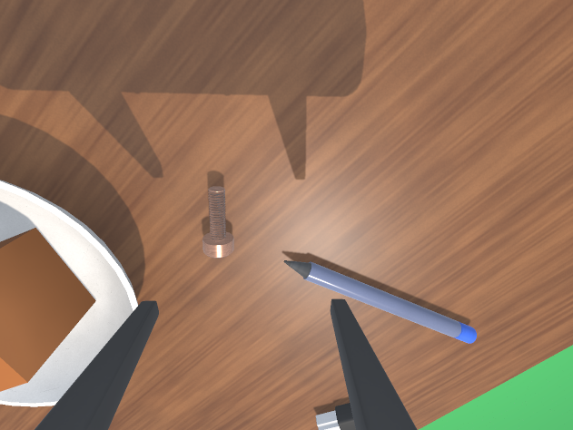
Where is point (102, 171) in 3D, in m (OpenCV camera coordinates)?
(-0.088, -0.021, 0.139)

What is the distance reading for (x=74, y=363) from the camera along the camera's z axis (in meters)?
0.167

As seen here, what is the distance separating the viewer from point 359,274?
168 mm

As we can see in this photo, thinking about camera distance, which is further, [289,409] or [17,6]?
[289,409]

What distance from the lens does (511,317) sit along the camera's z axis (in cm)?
18.5

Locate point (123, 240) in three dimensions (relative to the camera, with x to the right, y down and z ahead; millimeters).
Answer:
(-86, 14, 154)

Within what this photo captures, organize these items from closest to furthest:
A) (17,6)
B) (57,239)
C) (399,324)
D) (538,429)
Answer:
(17,6), (57,239), (399,324), (538,429)

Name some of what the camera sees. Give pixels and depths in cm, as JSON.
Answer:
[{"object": "bolt", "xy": [218, 234], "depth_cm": 14.2}, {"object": "bowl", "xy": [85, 269], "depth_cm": 15.6}, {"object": "pen", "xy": [382, 300], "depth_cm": 16.4}, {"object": "plug", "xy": [337, 420], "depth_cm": 20.4}]

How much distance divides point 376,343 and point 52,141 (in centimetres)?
20.9

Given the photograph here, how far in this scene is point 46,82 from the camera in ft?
0.404

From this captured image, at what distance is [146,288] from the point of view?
0.167 metres

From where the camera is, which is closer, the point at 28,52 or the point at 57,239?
the point at 28,52

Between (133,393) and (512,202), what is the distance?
26.1 cm

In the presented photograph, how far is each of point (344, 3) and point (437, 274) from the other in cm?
14.4

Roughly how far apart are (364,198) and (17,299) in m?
0.163

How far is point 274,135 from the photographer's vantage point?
0.443 ft

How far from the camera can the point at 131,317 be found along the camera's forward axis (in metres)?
0.092

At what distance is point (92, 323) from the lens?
169 mm
